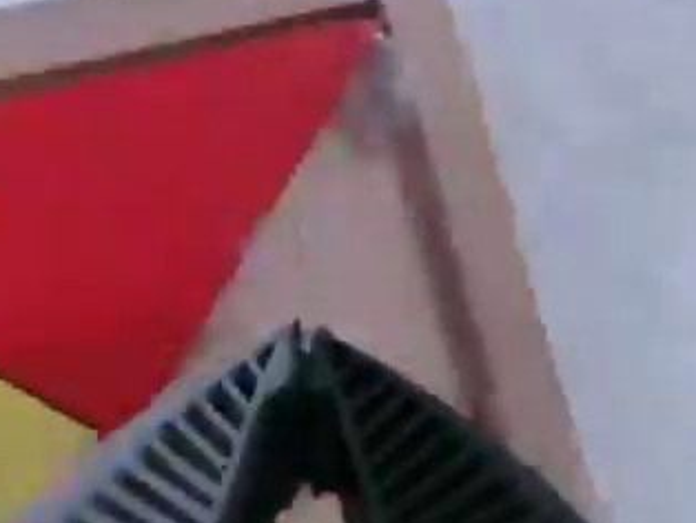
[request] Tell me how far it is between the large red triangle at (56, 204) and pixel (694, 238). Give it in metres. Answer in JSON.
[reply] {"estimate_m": 0.095}
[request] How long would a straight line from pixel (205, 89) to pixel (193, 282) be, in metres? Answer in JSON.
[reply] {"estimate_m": 0.027}
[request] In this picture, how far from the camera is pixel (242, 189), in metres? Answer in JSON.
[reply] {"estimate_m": 0.142}
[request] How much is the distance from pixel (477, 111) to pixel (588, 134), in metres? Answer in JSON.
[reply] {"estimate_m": 0.019}
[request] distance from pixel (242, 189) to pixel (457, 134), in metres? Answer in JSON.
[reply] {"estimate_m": 0.033}
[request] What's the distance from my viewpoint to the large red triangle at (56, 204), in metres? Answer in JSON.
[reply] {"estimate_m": 0.139}
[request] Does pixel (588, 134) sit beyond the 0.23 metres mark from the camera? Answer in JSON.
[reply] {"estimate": false}
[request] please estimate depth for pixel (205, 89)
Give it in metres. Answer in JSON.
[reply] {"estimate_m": 0.142}
